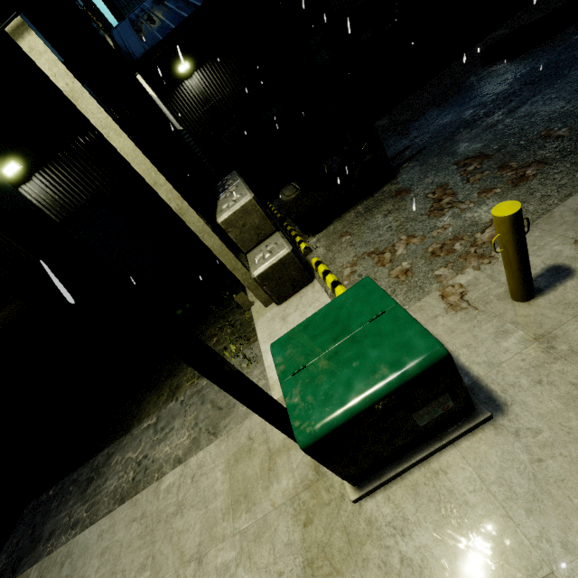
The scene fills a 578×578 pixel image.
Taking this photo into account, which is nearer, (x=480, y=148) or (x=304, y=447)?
(x=304, y=447)

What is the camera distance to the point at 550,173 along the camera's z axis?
14.2 ft

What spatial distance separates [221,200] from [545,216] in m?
6.12

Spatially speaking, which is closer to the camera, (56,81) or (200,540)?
(200,540)

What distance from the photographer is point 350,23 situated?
14.2 metres

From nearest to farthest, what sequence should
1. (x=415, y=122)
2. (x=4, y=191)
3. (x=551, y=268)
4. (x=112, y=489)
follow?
(x=4, y=191) → (x=551, y=268) → (x=112, y=489) → (x=415, y=122)

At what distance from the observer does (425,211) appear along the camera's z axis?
5391 millimetres

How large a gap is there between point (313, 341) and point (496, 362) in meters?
1.83

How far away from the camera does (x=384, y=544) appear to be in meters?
2.42

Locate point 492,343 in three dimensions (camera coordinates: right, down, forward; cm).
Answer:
(213, 57, 302)

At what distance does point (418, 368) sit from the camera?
2.17 metres

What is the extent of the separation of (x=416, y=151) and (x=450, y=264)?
440 centimetres

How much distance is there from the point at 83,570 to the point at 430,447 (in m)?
4.99

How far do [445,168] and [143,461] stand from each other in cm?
856

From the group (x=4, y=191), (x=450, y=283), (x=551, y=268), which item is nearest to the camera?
(x=4, y=191)

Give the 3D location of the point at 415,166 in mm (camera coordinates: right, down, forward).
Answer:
(2964, -2858, 6750)

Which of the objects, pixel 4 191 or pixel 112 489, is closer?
pixel 4 191

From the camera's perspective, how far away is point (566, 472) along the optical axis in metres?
2.12

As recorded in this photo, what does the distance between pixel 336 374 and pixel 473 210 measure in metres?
3.96

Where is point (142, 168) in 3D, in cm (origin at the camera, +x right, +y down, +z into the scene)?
(-233, -191, 459)

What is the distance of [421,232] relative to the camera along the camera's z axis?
199 inches

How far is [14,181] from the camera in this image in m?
9.06

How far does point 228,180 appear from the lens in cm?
858
